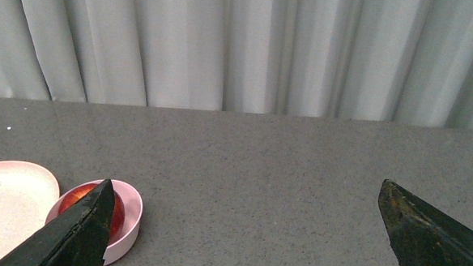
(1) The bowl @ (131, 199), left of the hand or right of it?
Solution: Going by the photo, left.
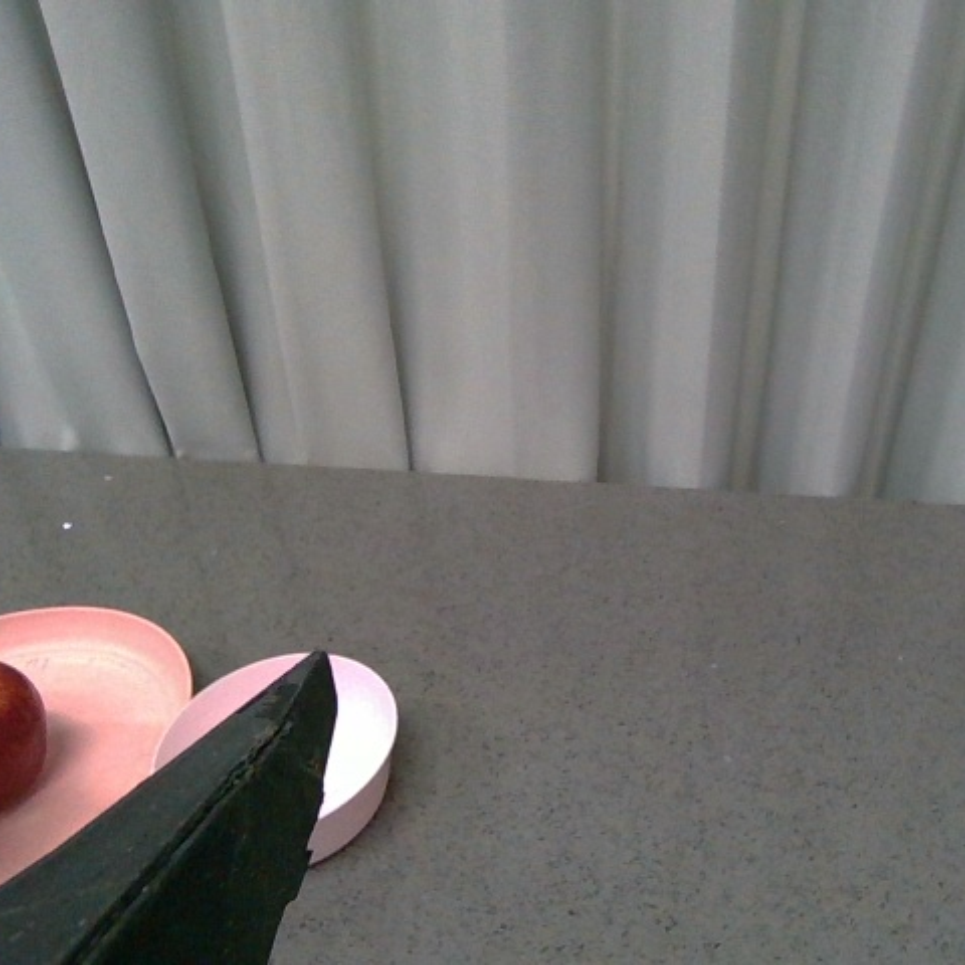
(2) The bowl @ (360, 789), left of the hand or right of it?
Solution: Going by the photo, left.
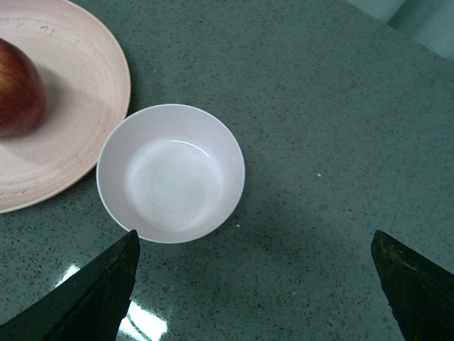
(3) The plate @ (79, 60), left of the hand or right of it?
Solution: Going by the photo, left.
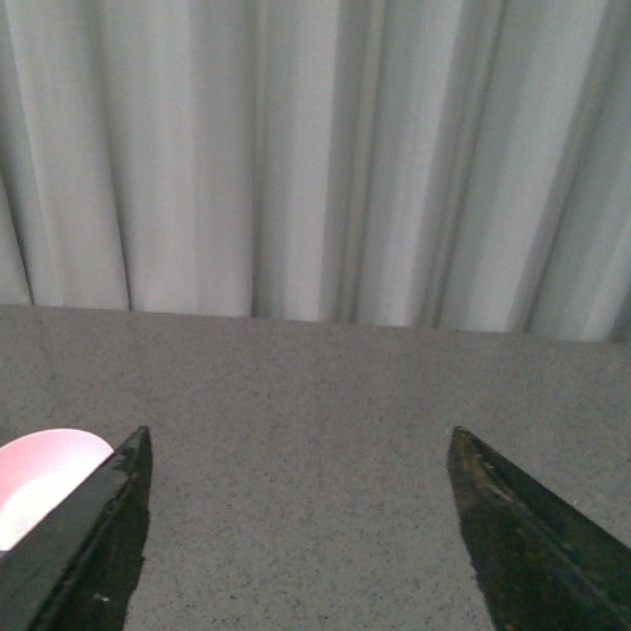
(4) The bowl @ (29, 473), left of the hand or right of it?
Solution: Going by the photo, left.
